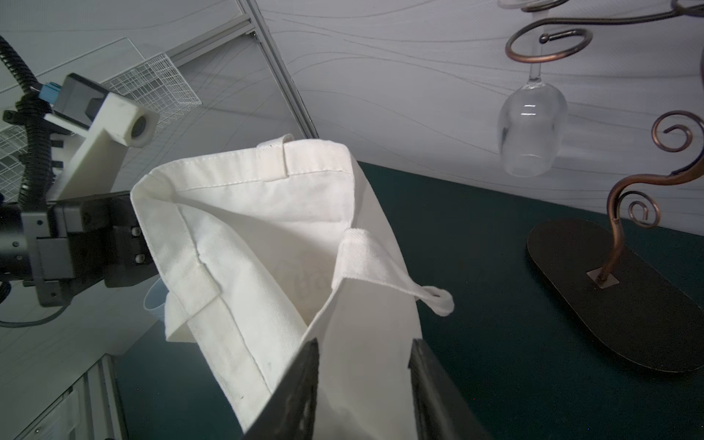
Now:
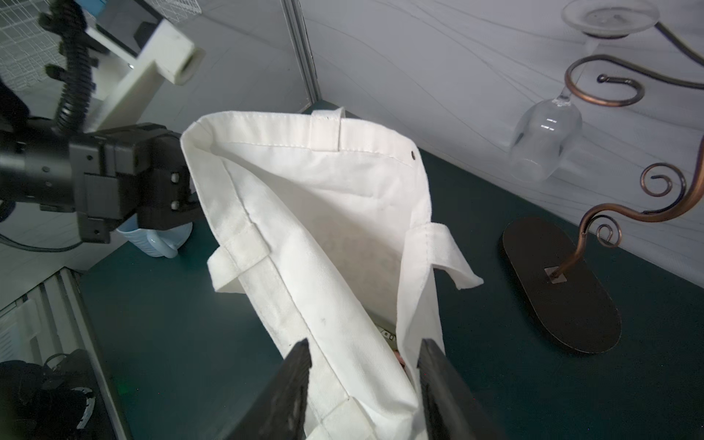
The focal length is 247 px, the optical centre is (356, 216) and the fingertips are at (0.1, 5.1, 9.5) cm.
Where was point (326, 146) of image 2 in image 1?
[276, 174]
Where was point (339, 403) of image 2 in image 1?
out of view
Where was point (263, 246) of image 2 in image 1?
[212, 286]
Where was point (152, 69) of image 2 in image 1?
[105, 137]
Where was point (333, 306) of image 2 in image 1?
[278, 346]
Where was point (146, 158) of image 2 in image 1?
[102, 217]
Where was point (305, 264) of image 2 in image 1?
[252, 300]
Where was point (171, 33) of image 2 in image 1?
[117, 102]
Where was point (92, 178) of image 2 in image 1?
[44, 241]
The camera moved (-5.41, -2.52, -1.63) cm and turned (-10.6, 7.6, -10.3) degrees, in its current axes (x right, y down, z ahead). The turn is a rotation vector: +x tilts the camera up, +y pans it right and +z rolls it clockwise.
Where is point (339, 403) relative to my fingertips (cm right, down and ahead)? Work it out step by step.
Same point in image 1: out of view, so can't triangulate
Depth ≈ 15.7 cm
Right of the camera ≈ -1.1 cm
Down from the camera ≈ 11.1 cm
Offset = (right, down, depth) - fingertips = (-1.1, 11.1, 15.7) - (0.1, 5.1, 9.5) = (-1.2, 6.0, 6.2) cm
Would the fingertips close on that exact spot? no
